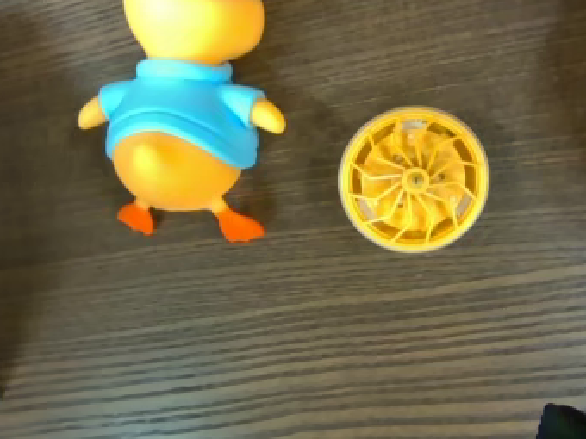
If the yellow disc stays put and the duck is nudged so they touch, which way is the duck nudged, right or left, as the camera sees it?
Right
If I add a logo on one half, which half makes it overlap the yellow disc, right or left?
Right
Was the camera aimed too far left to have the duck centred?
No
